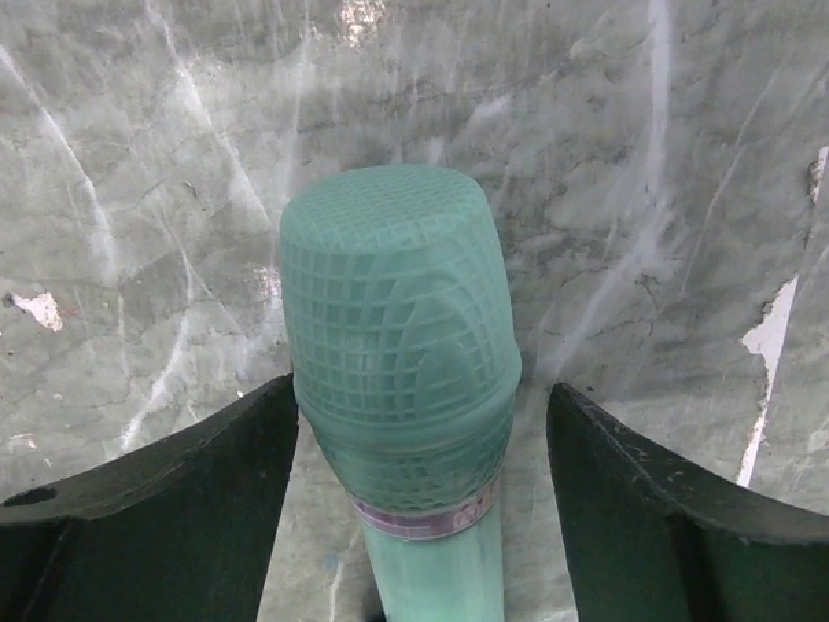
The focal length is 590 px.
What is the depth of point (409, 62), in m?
0.114
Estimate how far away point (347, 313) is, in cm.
9.5
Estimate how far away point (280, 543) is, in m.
0.186
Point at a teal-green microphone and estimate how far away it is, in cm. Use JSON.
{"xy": [405, 353], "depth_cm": 9.7}
